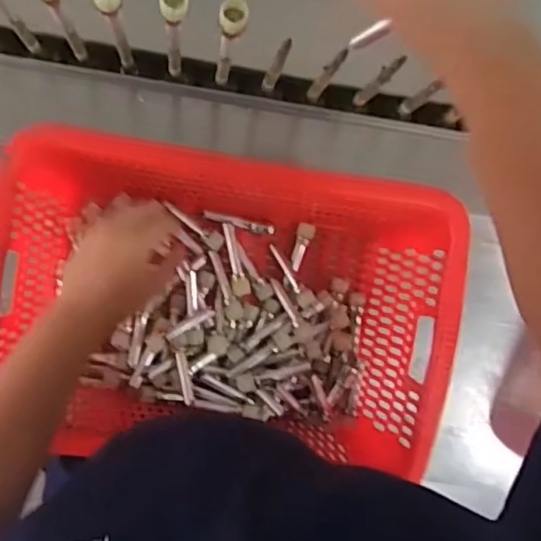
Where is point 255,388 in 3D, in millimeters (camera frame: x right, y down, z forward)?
(-23, 155, 760)

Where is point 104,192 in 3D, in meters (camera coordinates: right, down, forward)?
(-0.221, -0.102, 0.755)

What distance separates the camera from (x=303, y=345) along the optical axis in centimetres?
77.8

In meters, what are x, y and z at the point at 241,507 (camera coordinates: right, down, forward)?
(-0.017, 0.127, 0.309)

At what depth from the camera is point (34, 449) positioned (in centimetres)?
43.8

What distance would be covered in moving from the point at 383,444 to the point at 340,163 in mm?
353

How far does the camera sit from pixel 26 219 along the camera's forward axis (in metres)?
0.648

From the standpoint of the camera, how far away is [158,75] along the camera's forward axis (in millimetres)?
644

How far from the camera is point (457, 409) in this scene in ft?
2.902

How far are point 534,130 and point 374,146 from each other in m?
0.328

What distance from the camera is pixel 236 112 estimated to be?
74.4 cm

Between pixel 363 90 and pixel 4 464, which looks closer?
pixel 4 464

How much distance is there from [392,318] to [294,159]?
242 millimetres

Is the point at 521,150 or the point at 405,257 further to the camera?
the point at 405,257

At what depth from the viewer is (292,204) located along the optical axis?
77.7 cm

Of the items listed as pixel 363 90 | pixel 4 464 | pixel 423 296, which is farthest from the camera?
pixel 423 296

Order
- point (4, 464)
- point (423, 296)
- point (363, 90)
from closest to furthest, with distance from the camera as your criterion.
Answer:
point (4, 464)
point (363, 90)
point (423, 296)

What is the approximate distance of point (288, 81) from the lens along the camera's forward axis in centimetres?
64.5

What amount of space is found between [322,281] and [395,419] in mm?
201

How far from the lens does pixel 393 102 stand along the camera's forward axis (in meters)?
0.664

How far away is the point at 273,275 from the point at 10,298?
13.44 inches

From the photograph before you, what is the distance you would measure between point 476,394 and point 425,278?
233mm
